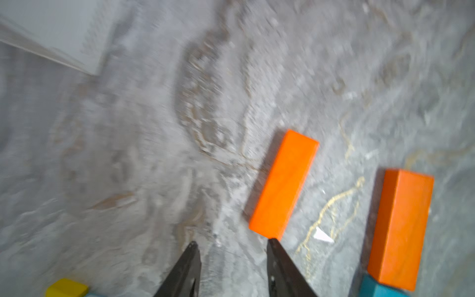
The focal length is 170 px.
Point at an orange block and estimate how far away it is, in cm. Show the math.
Pixel: (297, 151)
Endpoints: (263, 235), (303, 135)
Size in pixels = √((303 − 263)² + (235 − 135)²) = 108 px
Physical size ≈ 8.8 cm
Depth = focal length × physical size / size in pixels = 170 × 8.8 / 108 = 13.9 cm
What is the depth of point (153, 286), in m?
0.162
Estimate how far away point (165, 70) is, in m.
0.169
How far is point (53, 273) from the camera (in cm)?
16.8
